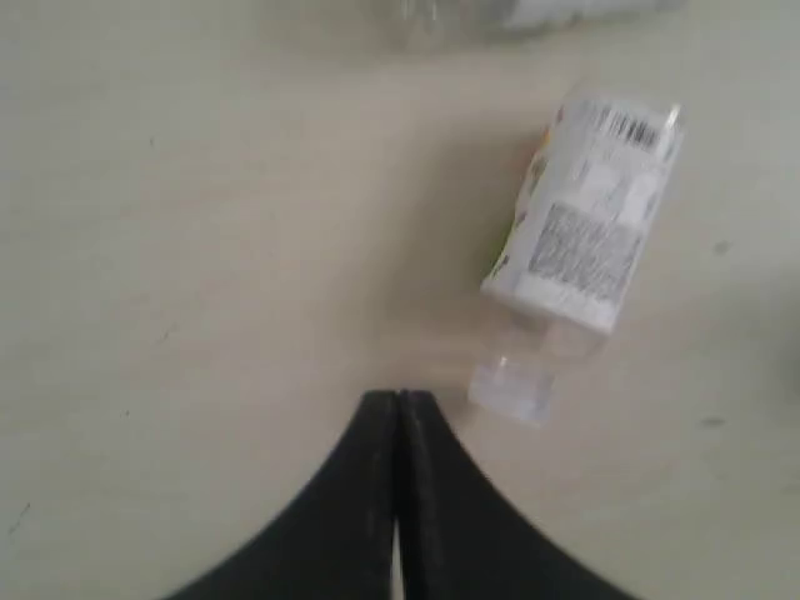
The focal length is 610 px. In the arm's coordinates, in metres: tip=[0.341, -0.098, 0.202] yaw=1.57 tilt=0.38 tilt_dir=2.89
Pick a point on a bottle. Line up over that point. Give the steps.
Bottle: at (601, 168)
Spot straight below the gripper: (360, 333)
Offset right in the image ~ 0.110 m
Offset up in the image ~ 0.082 m
Image right, in the arm's axes = (cos(yaw), sin(yaw)) = (cos(1.57), sin(1.57)) = (0.001, 1.000)
Image up, in the arm's axes = (-sin(yaw), cos(yaw)) = (-1.000, 0.001)
Move = offset right * image right + offset up * image up = 0.110 * (0.001, 1.000) + 0.082 * (-1.000, 0.001) = (-0.082, 0.110) m
Goal = tip + move = (0.341, -0.098) + (-0.082, 0.110) = (0.259, 0.012) m
Distance to move = sqrt((-0.082)**2 + 0.110**2) = 0.137 m
Lined up to begin with (within 0.02 m)? 0.137 >= 0.02, so no
